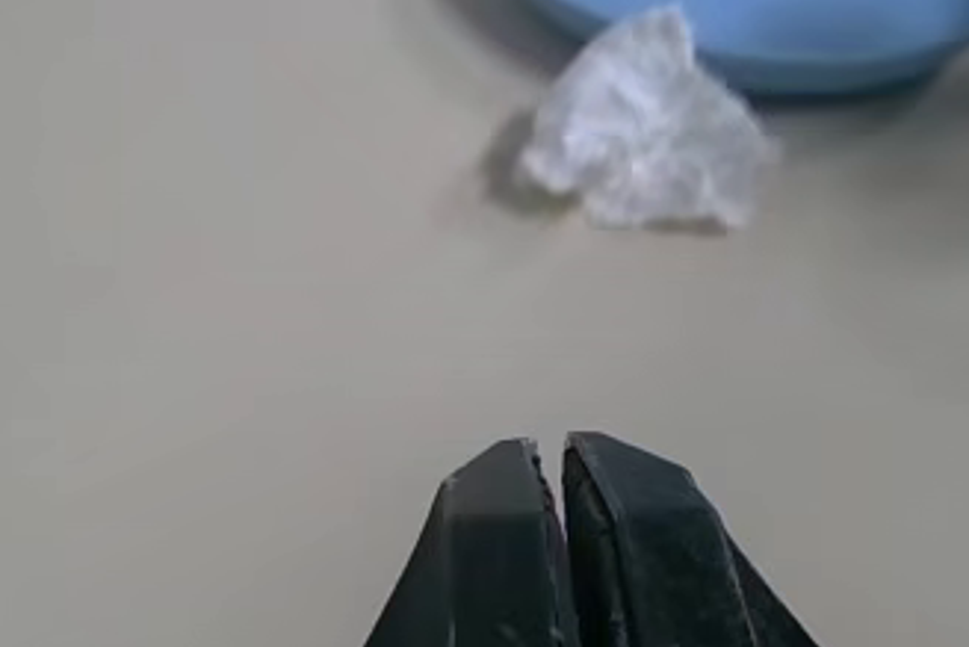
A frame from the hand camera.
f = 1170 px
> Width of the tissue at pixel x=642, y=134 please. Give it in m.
~0.064 m
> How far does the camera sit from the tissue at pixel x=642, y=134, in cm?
~32.4 cm
